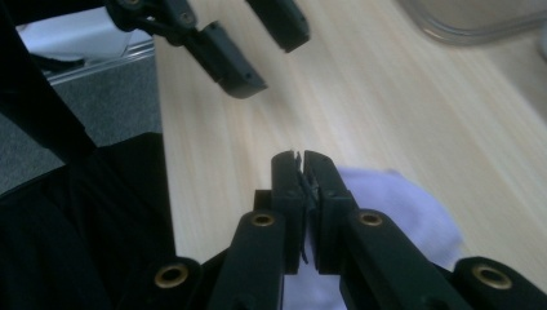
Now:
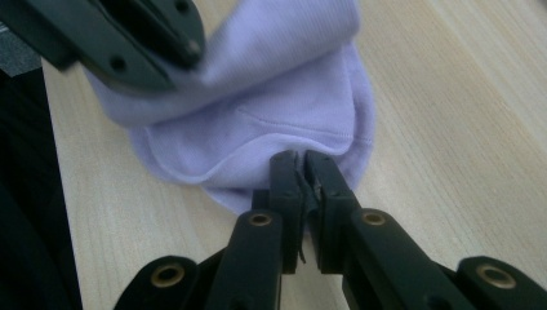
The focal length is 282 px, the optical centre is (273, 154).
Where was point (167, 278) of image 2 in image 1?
on the gripper
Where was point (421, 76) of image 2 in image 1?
[494, 240]
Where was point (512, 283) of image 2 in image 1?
on the gripper
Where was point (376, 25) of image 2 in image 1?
[451, 185]
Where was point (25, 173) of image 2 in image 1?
[107, 247]
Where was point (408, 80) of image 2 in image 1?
[483, 243]
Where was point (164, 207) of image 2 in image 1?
out of view
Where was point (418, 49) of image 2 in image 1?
[490, 213]
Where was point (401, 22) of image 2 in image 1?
[474, 185]
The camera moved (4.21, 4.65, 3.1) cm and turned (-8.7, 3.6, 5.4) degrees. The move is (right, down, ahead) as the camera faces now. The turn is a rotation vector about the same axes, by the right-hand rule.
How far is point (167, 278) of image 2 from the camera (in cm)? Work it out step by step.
Match in image 1: it moves with the camera, so can't triangulate
Depth by eye ≈ 5.1 cm
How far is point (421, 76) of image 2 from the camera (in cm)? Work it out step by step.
Match in image 1: (494, 240)
Lens distortion: small
With the camera's turn undone = (494, 240) rotated by (8.7, -3.6, -5.4) degrees = (466, 174)
Disparity in y = 174 - 76 = 98 px
Pixels from centre = 174 - 154 = 20 px
Depth = (focal length * move down - pixels from centre * move ahead) / disparity = (282 * 4.65 - 20 * 3.1) / 98 = (1311.3 - 62) / 98 = 1249.3 / 98 = 12.7 cm
